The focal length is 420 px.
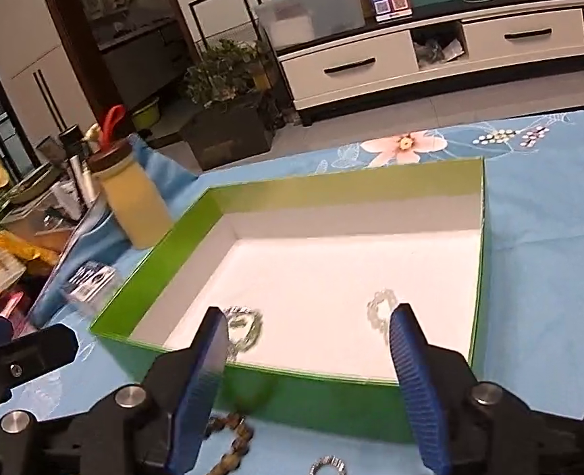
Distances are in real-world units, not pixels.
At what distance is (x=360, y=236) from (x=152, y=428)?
0.338 m

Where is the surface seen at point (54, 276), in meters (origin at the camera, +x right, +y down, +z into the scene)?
(-0.307, 0.055, 0.473)

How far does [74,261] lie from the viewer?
48.9cm

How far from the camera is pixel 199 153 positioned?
76.92 inches

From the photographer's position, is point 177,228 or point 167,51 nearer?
point 177,228

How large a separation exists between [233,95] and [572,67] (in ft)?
5.662

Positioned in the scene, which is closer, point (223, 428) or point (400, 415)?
point (400, 415)

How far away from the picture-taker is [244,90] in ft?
6.691

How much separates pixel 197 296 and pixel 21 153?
12.487 ft

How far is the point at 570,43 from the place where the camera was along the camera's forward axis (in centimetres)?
142.5

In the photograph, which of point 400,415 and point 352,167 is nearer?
point 400,415

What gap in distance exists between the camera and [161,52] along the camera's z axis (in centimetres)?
345.2

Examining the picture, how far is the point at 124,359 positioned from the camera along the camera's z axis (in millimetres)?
300

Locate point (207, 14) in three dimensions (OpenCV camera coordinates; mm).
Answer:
(-470, -1193, 1985)

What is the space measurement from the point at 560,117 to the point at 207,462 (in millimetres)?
544

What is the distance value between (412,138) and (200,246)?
30.5 cm

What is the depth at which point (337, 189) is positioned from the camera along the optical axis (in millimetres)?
373

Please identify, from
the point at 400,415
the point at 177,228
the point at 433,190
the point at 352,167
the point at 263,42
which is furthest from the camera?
the point at 263,42

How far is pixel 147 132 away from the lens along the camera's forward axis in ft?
10.236

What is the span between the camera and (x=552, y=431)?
0.065 meters

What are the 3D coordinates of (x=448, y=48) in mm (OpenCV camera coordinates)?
(717, -861, 1674)

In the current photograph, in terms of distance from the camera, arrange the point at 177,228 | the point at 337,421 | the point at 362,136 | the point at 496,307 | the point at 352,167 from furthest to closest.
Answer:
the point at 362,136, the point at 352,167, the point at 177,228, the point at 496,307, the point at 337,421

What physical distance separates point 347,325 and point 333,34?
1682 millimetres
